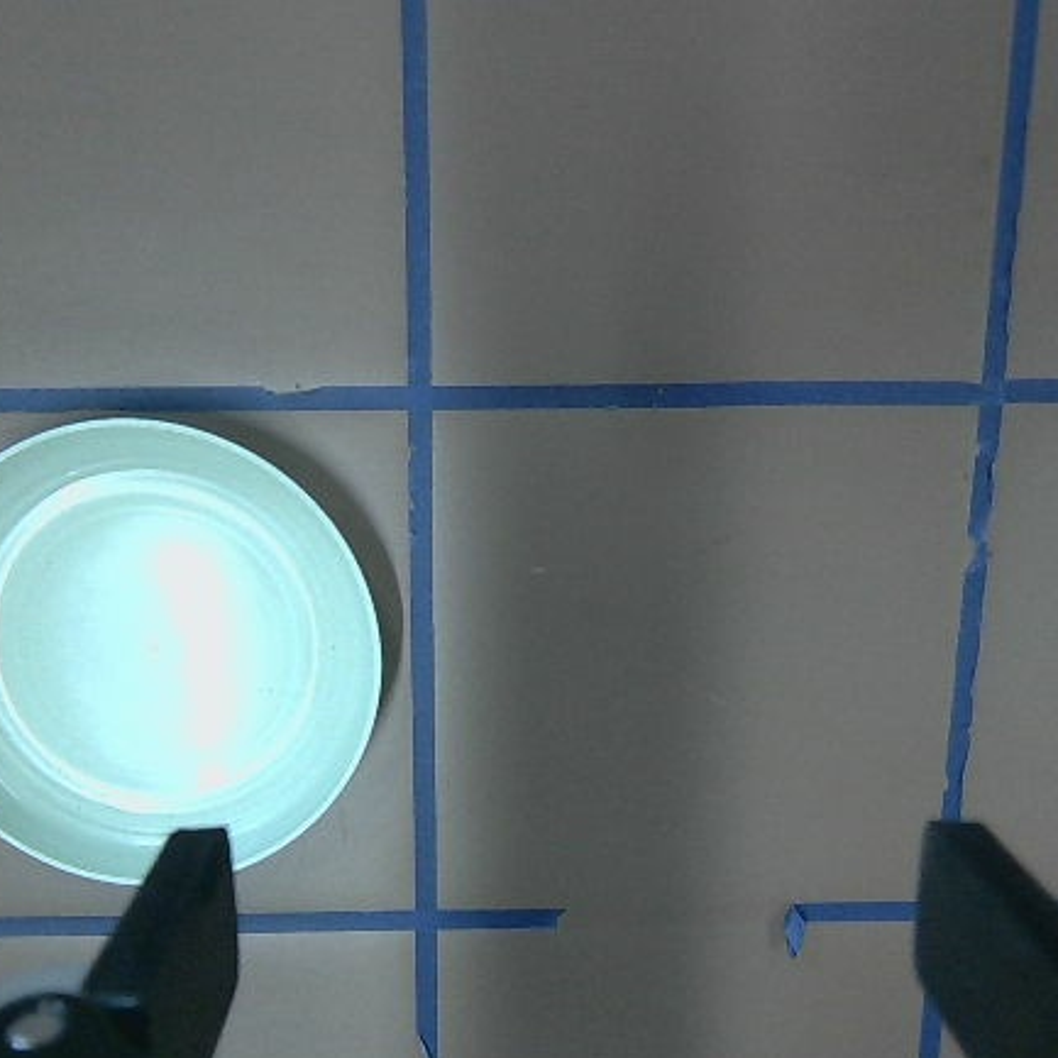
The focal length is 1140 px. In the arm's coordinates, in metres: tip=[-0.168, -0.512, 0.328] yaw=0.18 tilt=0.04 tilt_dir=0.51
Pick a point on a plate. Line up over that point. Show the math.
Plate: pixel (138, 626)
Where the gripper would land: (503, 520)
Gap right in the picture ≈ -0.157 m
Gap up in the picture ≈ -0.042 m
Picture right, in the arm's axes = (cos(yaw), sin(yaw)) = (cos(0.18), sin(0.18)) = (0.984, 0.179)
Picture up, in the arm's axes = (-sin(yaw), cos(yaw)) = (-0.179, 0.984)
Move = gap right * picture right + gap up * picture up = -0.157 * (0.984, 0.179) + (-0.042) * (-0.179, 0.984) = (-0.147, -0.069) m
Goal = tip + move = (-0.168, -0.512) + (-0.147, -0.069) = (-0.315, -0.581) m
Length of the move = sqrt((-0.147)^2 + (-0.069)^2) = 0.162 m
Already lined up (within 0.02 m)? 0.162 >= 0.02, so no
